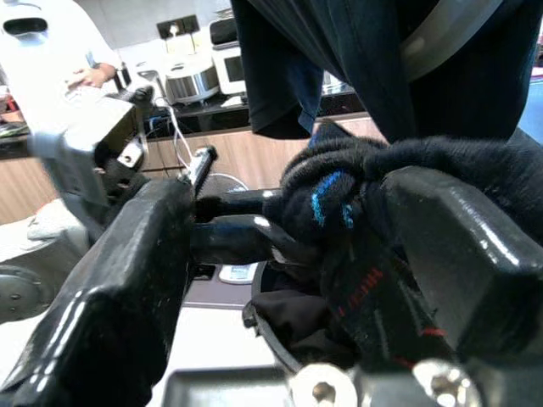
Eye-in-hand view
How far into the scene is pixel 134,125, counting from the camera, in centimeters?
17.0 centimeters
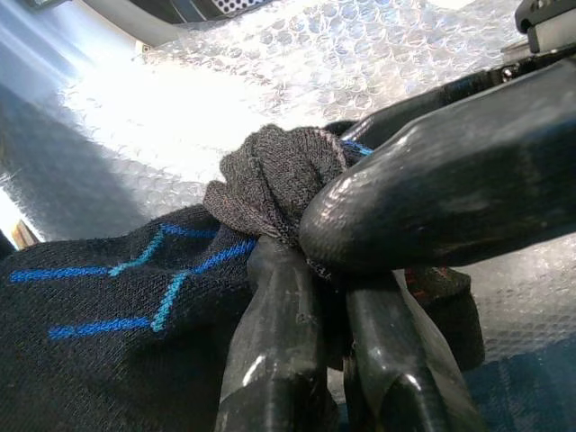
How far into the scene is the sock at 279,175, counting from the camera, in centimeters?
7.8 centimeters
